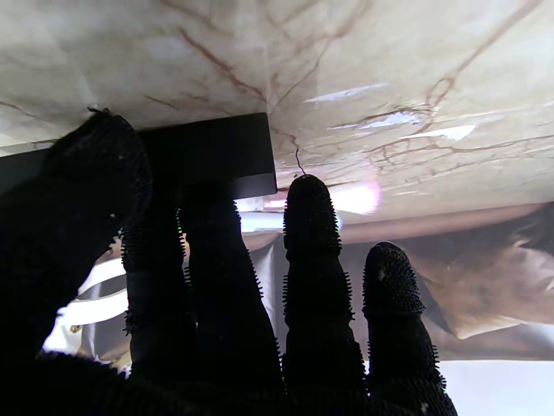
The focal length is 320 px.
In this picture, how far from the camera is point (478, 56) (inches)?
It's roughly 3.0 in from the lens.

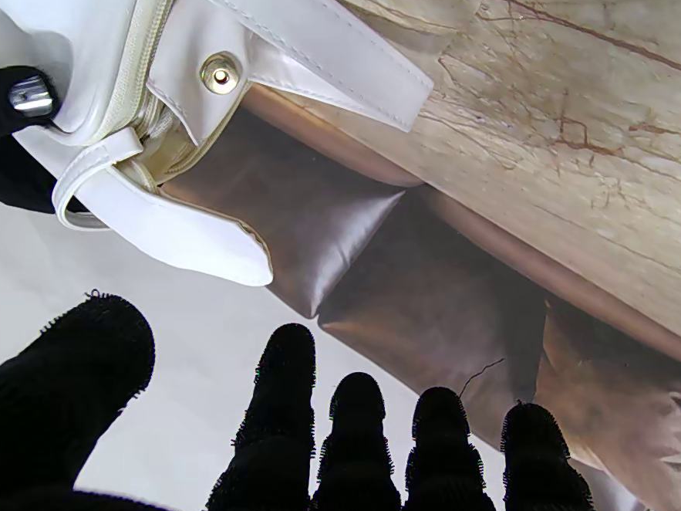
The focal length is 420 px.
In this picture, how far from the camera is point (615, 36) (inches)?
It's roughly 5.3 in from the lens.

